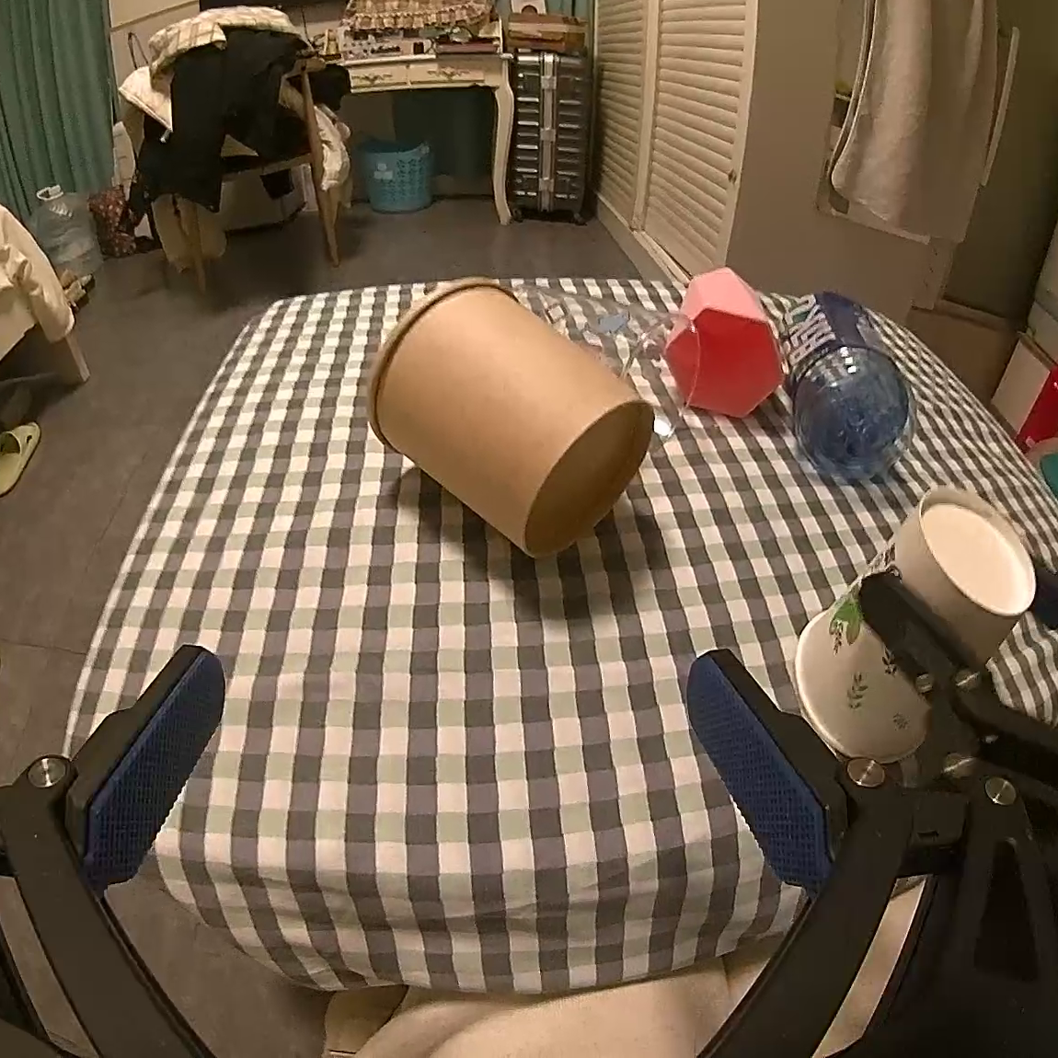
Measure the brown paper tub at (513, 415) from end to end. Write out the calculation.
Actual size: about 11.5 cm
Edge pixels: (396, 327), (618, 499)
Size in the image = sqrt((618 - 396)^2 + (499 - 327)^2) = 281 px
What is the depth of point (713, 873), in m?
0.14
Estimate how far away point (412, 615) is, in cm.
21.0
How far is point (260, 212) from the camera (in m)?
2.00
